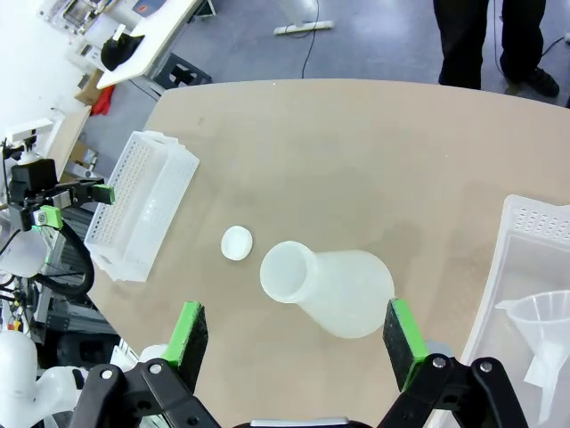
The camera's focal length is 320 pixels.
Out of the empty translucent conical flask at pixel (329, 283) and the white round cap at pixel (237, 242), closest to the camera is the empty translucent conical flask.
